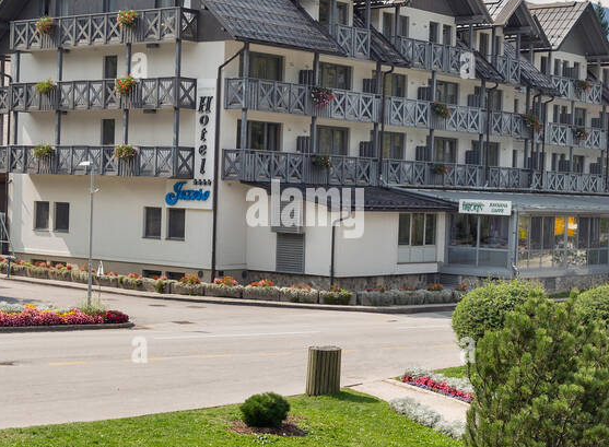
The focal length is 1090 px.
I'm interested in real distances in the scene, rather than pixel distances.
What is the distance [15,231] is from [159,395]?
102ft

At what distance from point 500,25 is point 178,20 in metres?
21.9

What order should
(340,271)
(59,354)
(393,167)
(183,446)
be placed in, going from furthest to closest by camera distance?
(393,167), (340,271), (59,354), (183,446)

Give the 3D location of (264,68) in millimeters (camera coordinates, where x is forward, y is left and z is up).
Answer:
(44079, 1624, 6226)

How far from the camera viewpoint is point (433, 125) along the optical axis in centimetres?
5215

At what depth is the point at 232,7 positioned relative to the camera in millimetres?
42903

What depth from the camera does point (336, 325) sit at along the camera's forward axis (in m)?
33.9

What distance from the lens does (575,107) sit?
67.8 m

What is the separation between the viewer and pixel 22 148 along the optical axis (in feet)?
159

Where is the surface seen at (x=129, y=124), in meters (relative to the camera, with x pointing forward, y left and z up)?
(45.36, 7.24, 4.11)

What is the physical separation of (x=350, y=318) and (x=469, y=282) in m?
11.2

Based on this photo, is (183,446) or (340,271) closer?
(183,446)

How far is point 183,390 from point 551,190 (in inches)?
1746

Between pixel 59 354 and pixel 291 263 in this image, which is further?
pixel 291 263

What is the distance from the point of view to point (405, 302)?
40.6 metres

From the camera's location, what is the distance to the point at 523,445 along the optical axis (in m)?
9.96

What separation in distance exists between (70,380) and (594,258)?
36.0 meters

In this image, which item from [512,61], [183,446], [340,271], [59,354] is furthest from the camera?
[512,61]

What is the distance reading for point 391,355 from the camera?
90.2 ft

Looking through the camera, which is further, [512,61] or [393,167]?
[512,61]

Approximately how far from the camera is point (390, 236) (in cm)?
4379

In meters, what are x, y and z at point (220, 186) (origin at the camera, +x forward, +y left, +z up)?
(42.23, 3.25, 1.43)

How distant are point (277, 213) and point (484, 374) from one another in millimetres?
32235
